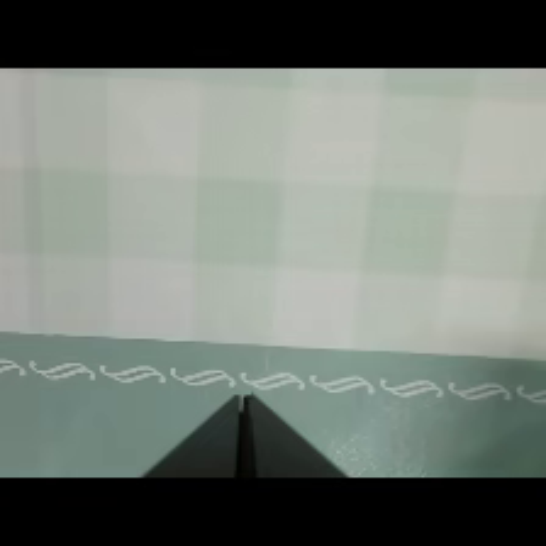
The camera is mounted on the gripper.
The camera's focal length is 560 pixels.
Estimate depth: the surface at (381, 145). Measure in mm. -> 269
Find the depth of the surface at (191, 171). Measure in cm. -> 27.5
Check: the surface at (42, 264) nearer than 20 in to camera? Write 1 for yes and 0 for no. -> 1
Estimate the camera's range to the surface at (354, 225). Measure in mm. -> 280
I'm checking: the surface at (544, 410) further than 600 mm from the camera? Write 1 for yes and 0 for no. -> 0
